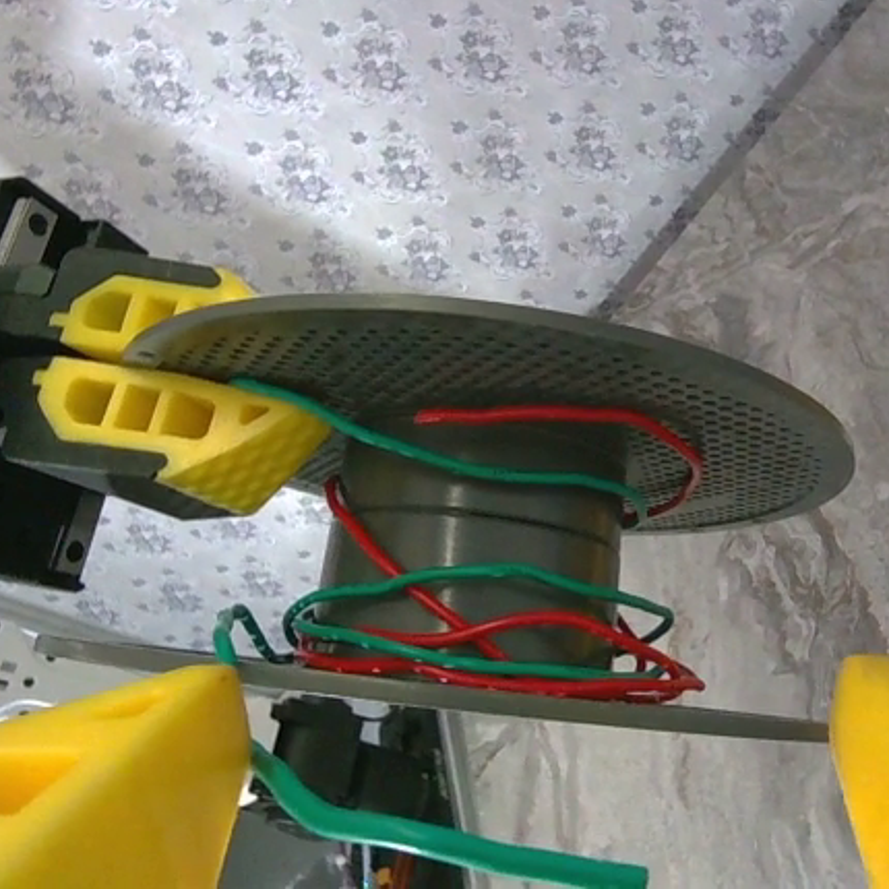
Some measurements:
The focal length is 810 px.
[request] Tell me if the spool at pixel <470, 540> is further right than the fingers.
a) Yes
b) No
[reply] b) No
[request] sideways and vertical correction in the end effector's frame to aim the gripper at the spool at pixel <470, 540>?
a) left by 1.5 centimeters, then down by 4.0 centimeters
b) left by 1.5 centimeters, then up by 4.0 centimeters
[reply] a) left by 1.5 centimeters, then down by 4.0 centimeters
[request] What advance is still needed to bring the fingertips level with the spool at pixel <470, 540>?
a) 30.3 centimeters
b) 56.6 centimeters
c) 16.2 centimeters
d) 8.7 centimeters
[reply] d) 8.7 centimeters
